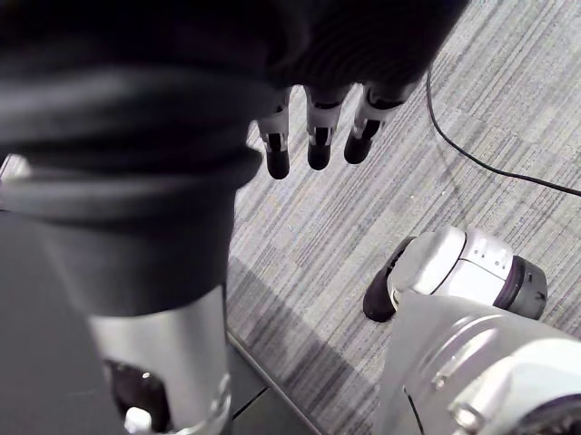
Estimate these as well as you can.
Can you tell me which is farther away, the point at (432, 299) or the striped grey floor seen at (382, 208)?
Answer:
the striped grey floor seen at (382, 208)
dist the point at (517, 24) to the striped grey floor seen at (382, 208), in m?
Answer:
0.47 metres
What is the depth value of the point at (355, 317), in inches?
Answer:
24 inches
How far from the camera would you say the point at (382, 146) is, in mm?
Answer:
636 millimetres
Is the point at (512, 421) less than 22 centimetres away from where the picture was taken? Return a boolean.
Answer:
true
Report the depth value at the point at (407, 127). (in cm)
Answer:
62 centimetres
